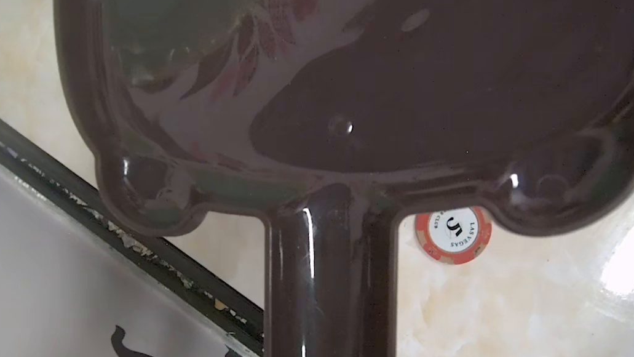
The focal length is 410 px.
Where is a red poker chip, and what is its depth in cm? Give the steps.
Pixel: (453, 232)
Edges: (418, 242), (491, 232)
Size in the image = √((491 - 418)² + (242 - 232)²) = 74 px
Physical size ≈ 3.9 cm
Depth = focal length · physical size / size in the image = 410 · 3.9 / 74 = 21.6 cm
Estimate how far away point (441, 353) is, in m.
0.244
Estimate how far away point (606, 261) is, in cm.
21.3
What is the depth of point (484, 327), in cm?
23.5
